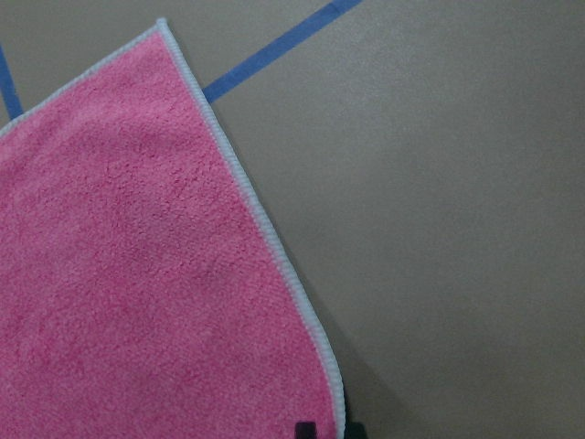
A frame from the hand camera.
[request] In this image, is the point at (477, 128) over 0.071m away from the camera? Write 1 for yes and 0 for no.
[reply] 1
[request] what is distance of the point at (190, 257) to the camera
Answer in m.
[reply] 0.196m
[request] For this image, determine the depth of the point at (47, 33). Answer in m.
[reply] 0.265m
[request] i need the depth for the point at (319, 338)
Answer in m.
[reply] 0.172m
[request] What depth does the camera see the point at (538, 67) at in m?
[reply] 0.176m
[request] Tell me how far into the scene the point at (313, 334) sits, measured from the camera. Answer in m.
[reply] 0.173m
